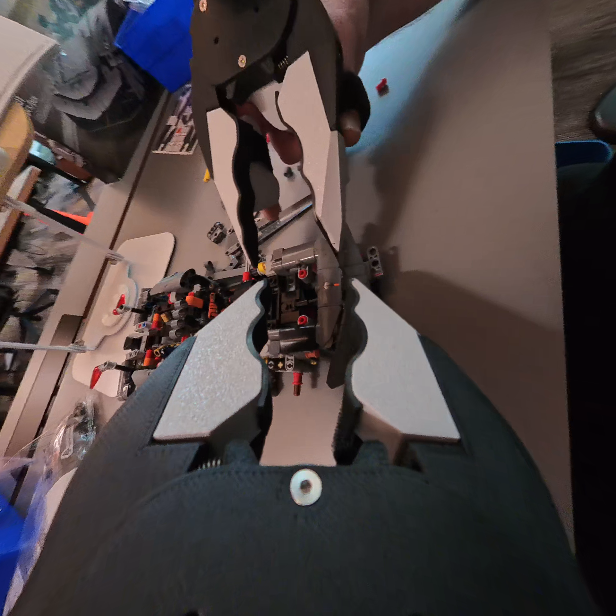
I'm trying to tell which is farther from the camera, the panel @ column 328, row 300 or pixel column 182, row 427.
I think the panel @ column 328, row 300.
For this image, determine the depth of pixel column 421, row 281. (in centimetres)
17.7 centimetres.
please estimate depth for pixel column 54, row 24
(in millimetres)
421 millimetres from the camera.
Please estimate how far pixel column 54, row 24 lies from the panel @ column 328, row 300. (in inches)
I get 26.8 inches.
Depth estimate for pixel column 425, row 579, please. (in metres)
Approximately 0.039 metres.
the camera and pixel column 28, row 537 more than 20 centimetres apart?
Yes.
